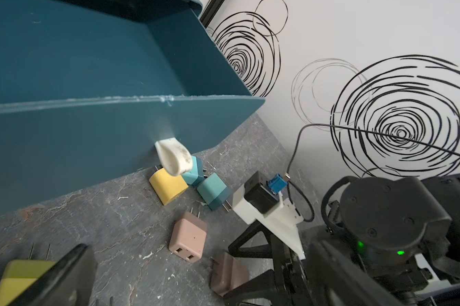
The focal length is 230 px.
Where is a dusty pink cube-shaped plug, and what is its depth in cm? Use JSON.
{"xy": [190, 230], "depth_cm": 30.0}
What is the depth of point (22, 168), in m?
0.083
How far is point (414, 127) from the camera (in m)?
0.561
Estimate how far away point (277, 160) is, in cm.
61.9
